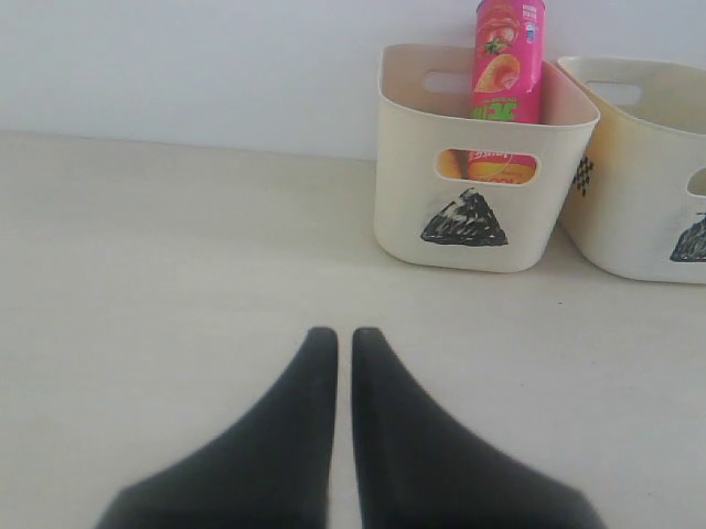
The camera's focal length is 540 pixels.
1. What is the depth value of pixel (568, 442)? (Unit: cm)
33.9 centimetres
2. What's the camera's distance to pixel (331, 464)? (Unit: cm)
31.4 centimetres
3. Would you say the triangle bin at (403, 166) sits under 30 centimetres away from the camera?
Nope
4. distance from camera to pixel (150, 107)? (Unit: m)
0.659 metres
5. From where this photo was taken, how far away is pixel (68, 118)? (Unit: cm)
67.1 centimetres
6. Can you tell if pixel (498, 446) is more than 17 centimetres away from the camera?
Yep
